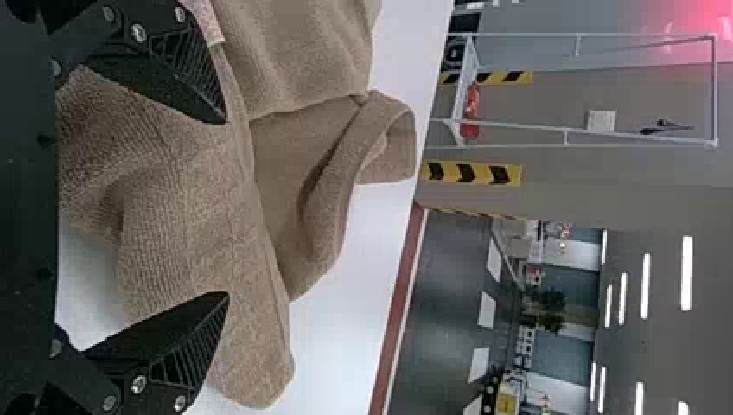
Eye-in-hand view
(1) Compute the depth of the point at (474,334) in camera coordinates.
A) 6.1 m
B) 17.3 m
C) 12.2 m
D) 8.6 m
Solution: A)
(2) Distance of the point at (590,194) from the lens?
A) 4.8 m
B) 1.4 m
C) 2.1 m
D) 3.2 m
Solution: C)
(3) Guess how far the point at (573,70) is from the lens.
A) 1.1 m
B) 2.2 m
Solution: B)
